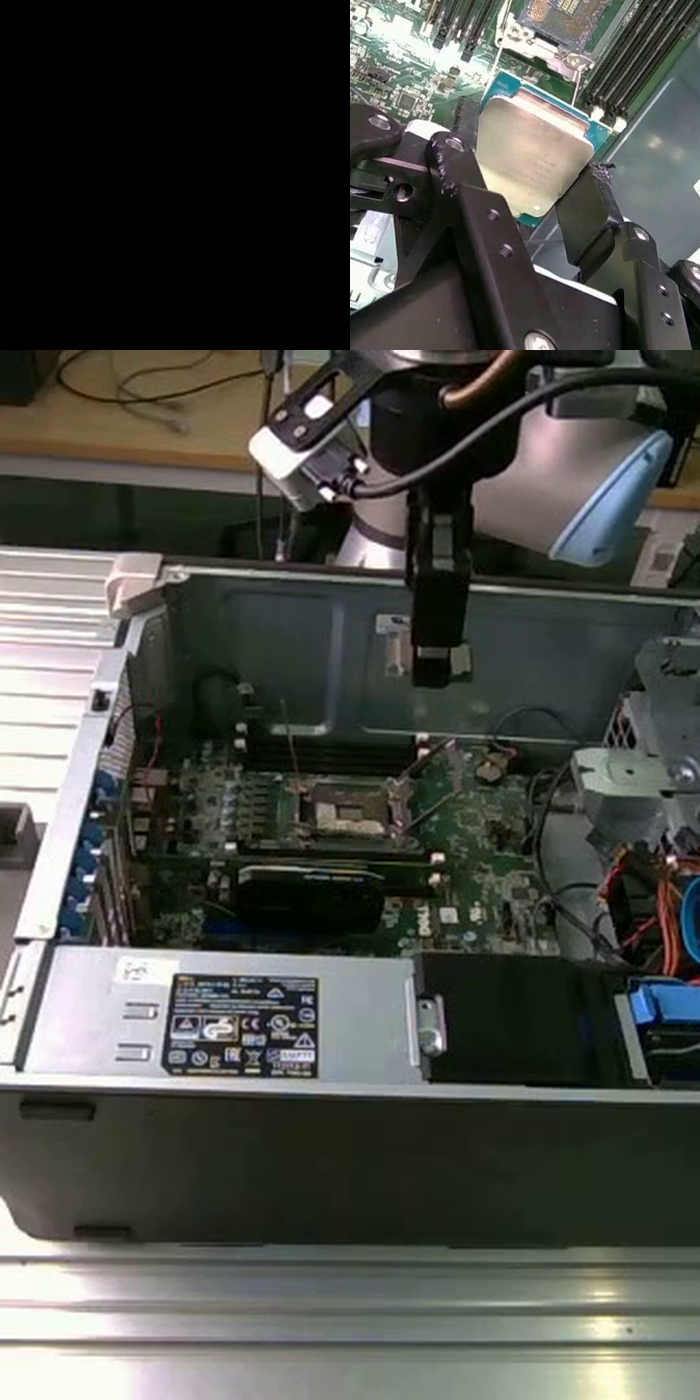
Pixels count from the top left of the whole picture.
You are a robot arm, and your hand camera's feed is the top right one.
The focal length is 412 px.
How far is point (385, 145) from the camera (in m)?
0.098
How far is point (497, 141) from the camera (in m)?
0.150
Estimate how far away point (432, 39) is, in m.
0.288
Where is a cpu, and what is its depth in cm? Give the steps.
Location: (531, 161)
Endpoints: (478, 118), (574, 180)
Size in pixels = sqrt((574 - 478)^2 + (180 - 118)^2) = 114 px
Physical size: about 4.3 cm
Depth = focal length * physical size / size in pixels = 412 * 4.3 / 114 = 15.5 cm
